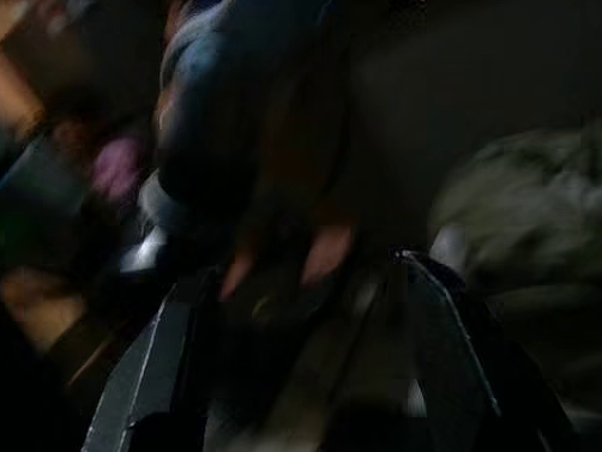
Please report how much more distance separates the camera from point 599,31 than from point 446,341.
87.7 centimetres
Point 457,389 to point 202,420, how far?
4.3 centimetres
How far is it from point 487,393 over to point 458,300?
2.1 centimetres
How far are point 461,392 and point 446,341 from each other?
1.0 centimetres
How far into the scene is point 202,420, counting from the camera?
8.1 centimetres
